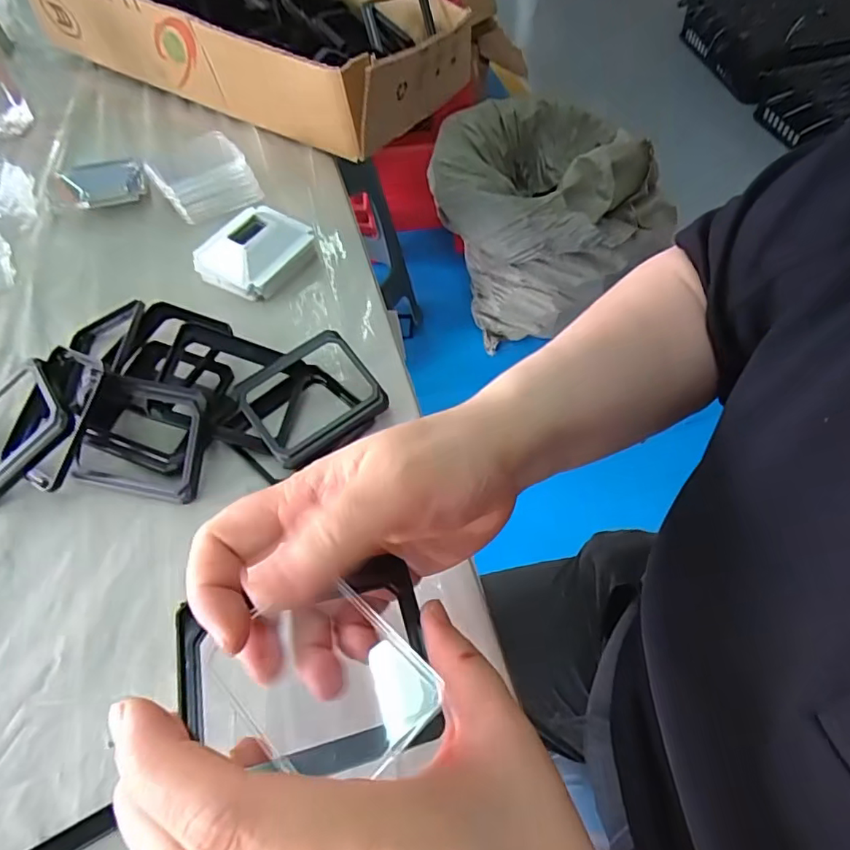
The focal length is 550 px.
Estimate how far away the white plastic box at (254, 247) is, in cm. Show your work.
Edge pixels: (218, 288), (297, 220)
Physical size ≈ 8.1 cm
Size in pixels = sqrt((297 - 218)^2 + (288 - 220)^2) = 104 px
Depth = focal length * physical size / size in pixels = 550 * 8.1 / 104 = 42.8 cm
